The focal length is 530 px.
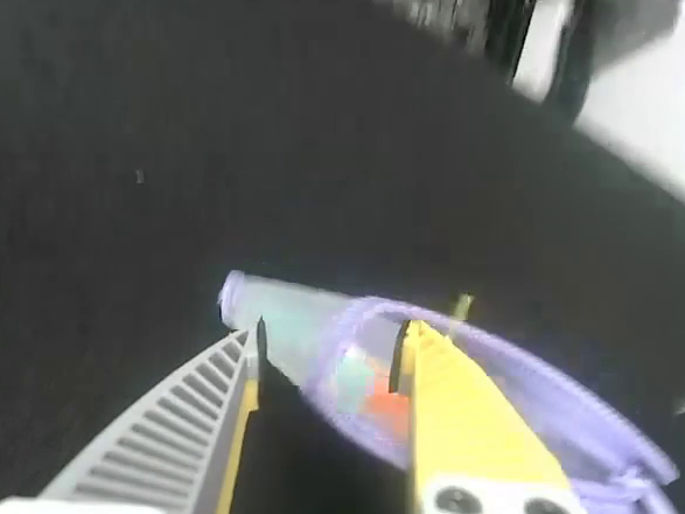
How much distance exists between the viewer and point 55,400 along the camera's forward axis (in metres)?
0.286

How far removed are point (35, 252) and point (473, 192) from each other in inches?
11.80

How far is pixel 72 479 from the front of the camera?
0.078 meters

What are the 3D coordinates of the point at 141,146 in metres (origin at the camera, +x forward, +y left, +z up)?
(0.325, 0.124, 0.068)

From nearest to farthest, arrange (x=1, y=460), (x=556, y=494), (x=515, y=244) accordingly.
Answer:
(x=556, y=494), (x=1, y=460), (x=515, y=244)

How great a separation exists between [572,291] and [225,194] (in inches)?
11.03

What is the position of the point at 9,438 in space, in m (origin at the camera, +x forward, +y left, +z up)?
(0.275, 0.175, -0.096)

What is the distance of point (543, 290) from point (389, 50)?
218 mm

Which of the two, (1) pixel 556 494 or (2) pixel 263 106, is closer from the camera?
(1) pixel 556 494

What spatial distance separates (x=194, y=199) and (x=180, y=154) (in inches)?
1.17

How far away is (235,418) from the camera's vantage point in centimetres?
10.7

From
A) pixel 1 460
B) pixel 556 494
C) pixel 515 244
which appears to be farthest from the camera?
pixel 515 244

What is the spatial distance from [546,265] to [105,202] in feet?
1.059

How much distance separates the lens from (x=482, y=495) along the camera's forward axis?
0.077 meters

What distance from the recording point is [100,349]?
11.74 inches

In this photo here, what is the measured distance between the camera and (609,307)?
1.441 feet

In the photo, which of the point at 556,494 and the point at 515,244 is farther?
the point at 515,244

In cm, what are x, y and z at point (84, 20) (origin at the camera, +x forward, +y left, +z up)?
(32.5, 16.0, 14.6)

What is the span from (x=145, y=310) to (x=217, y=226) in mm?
67

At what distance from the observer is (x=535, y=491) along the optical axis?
0.080 m

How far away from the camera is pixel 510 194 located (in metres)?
0.422

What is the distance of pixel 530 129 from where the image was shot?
0.441 m

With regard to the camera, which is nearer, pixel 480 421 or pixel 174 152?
pixel 480 421
